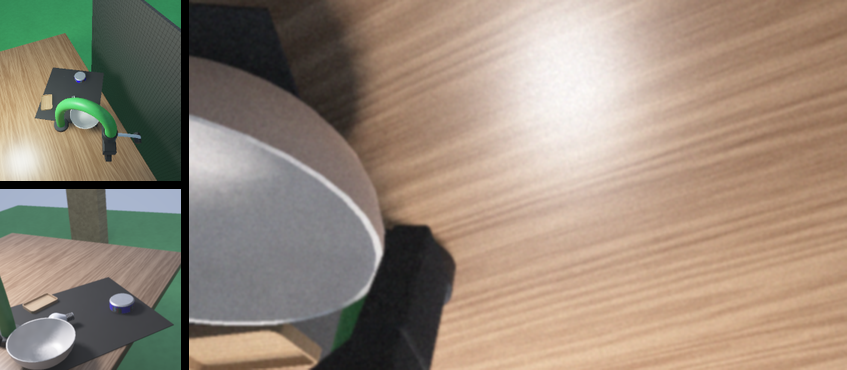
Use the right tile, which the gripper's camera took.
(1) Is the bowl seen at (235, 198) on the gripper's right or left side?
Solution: left
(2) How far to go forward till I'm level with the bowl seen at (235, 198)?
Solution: about 0.133 m
